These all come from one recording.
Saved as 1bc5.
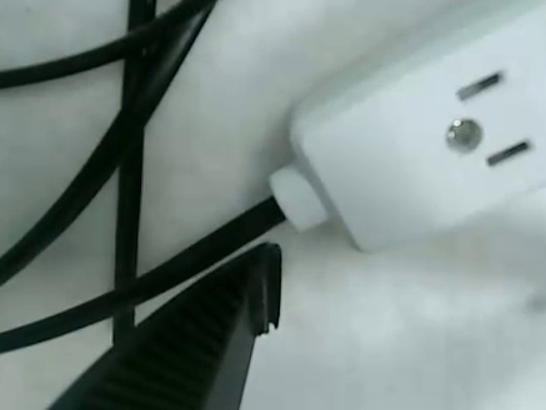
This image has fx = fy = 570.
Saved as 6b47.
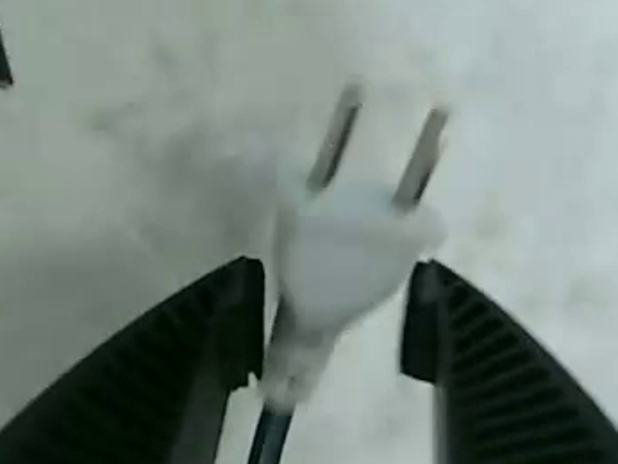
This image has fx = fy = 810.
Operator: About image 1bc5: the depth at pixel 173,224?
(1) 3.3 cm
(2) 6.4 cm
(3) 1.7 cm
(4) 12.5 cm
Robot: (4) 12.5 cm
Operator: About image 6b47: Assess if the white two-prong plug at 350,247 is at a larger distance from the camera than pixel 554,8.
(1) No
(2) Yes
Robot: (1) No
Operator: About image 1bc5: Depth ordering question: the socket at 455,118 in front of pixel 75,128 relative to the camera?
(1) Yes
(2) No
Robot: (1) Yes
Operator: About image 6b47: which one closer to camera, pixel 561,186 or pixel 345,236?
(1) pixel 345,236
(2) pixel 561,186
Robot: (1) pixel 345,236
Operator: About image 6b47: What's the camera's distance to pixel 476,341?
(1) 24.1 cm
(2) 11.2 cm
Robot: (2) 11.2 cm
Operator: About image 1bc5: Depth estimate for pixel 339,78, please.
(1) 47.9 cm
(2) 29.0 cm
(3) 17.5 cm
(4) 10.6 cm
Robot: (4) 10.6 cm
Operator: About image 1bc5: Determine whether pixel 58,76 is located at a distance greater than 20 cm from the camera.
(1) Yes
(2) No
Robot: (2) No
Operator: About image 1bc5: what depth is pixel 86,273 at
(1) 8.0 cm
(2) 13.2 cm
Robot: (2) 13.2 cm
